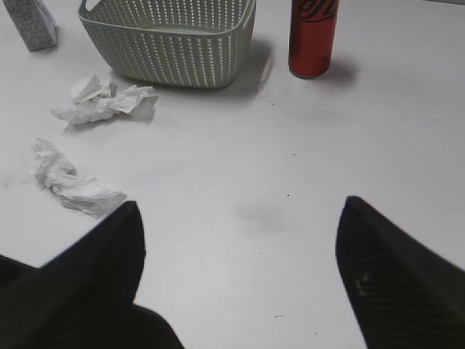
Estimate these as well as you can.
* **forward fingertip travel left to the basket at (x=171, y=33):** 306 mm
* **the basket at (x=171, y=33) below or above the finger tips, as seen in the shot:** above
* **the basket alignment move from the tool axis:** left: 67 mm, then up: 23 mm
